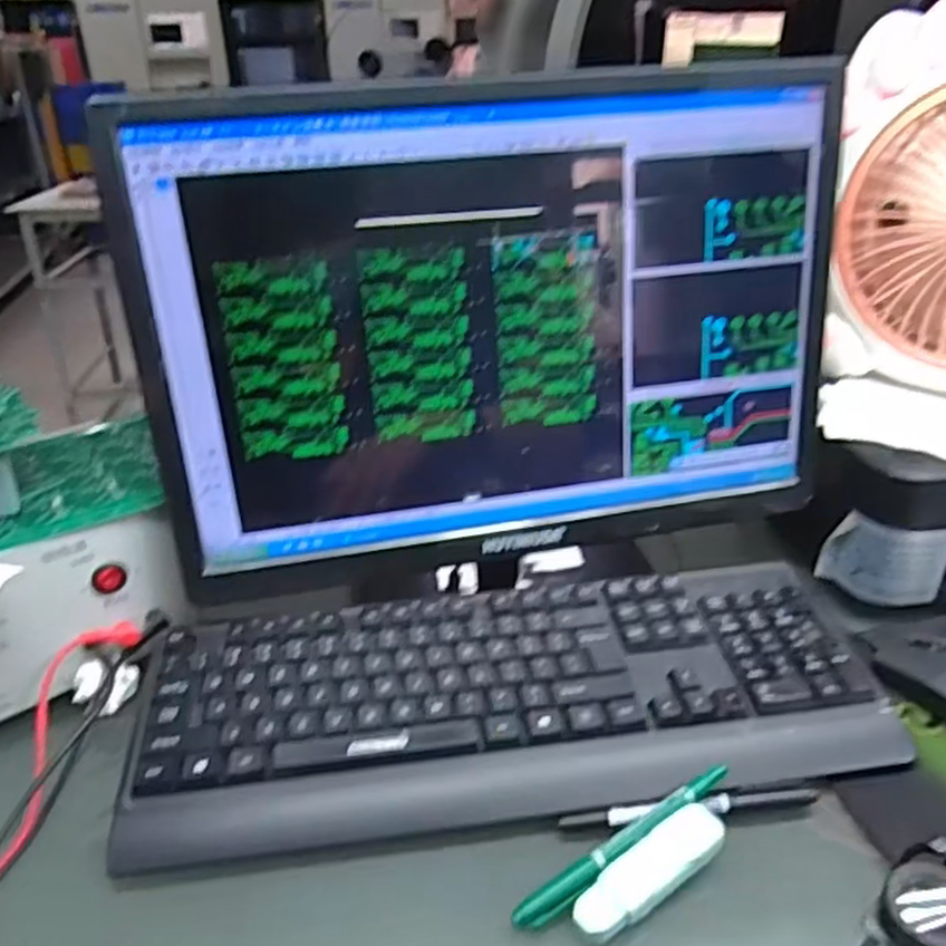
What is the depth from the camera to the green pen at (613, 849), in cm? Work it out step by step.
Opposite edges: (514, 927), (727, 770)
Physical size across the line of sight ≈ 13.5 cm
Apparent size = sqrt((727 - 514)^2 + (927 - 770)^2) = 265 px
Focal length ≈ 800 px
Depth = focal length * physical size / apparent size = 800 * 13.5 / 265 = 40.8 cm
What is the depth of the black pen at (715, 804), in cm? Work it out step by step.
Opposite edges: (557, 824), (819, 793)
Physical size across the line of sight ≈ 14.1 cm
Apparent size = sqrt((819 - 557)^2 + (824 - 793)^2) = 264 px
Depth = focal length * physical size / apparent size = 800 * 14.1 / 264 = 42.7 cm
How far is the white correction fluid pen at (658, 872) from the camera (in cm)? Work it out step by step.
Opposite edges: (580, 931), (717, 815)
Physical size across the line of sight ≈ 8.9 cm
Apparent size = sqrt((717 - 580)^2 + (931 - 815)^2) = 180 px
Depth = focal length * physical size / apparent size = 800 * 8.9 / 180 = 39.6 cm
